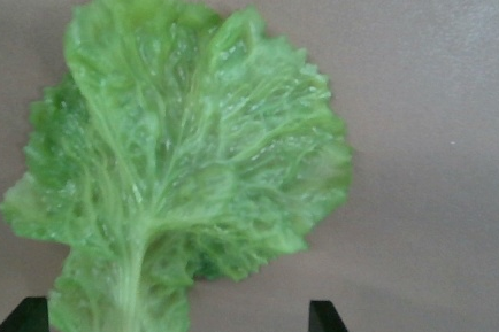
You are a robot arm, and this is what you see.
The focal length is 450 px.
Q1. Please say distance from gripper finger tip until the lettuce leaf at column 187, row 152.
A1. 0.060 metres.

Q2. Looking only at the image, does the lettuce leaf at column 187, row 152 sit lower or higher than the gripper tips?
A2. Higher.

